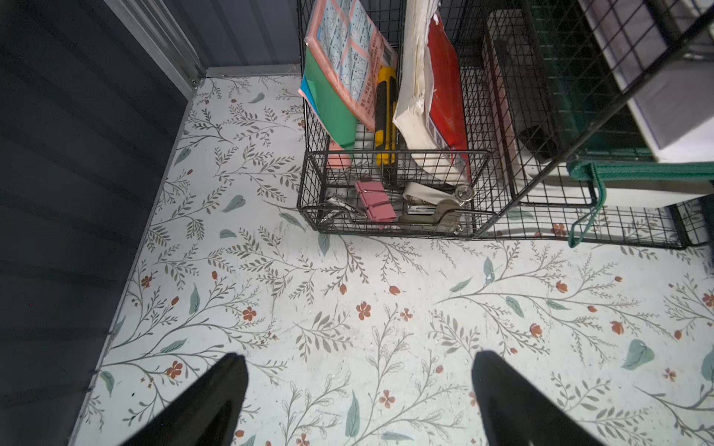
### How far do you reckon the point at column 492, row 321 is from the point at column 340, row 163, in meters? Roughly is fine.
Best guess: 0.24 m.

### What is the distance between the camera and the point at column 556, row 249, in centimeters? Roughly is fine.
Maybe 28 cm.

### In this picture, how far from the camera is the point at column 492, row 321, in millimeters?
It's roughly 257 mm from the lens.

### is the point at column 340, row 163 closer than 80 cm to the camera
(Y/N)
Y

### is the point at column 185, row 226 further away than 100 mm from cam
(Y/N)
Y

